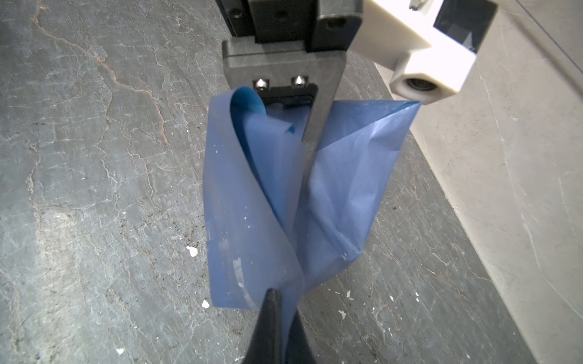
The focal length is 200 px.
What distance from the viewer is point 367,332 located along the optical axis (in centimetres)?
26.1

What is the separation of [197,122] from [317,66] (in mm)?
224

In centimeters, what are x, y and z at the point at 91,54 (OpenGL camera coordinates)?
(-24.2, 15.2, -26.1)

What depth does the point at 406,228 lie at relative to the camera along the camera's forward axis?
35.9cm

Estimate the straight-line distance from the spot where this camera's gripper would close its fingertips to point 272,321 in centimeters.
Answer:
2.3

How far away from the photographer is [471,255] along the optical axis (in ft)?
1.313

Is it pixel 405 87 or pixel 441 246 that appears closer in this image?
pixel 405 87

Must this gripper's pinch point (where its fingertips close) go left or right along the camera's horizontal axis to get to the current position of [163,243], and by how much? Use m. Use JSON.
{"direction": "left", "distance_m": 0.123}

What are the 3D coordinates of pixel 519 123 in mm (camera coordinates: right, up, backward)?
(431, 99, -368)

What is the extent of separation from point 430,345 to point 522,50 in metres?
0.483

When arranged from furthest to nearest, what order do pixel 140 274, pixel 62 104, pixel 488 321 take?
pixel 488 321 → pixel 62 104 → pixel 140 274

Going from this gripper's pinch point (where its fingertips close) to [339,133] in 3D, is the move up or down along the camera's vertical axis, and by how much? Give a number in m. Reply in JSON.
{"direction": "up", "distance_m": 0.078}

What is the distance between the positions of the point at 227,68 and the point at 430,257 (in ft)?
1.384

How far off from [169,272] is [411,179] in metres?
0.445

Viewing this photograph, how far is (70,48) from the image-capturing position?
25.4 centimetres

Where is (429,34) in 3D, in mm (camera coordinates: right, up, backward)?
(73, 68, -100)

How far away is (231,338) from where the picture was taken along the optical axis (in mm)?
205

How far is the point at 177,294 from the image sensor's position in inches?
7.95

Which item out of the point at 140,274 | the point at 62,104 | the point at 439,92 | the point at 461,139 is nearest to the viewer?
the point at 439,92

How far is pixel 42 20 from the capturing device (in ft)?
0.833

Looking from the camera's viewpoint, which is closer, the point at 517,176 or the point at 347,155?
the point at 347,155

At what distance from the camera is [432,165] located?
1.599ft

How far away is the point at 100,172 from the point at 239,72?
0.679 feet

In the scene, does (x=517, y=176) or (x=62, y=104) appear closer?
(x=62, y=104)

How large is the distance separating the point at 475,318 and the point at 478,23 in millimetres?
440

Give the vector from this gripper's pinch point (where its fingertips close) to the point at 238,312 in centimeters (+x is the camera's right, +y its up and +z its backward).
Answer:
(-4.5, -7.7, -12.0)

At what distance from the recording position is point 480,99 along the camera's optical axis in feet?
1.338
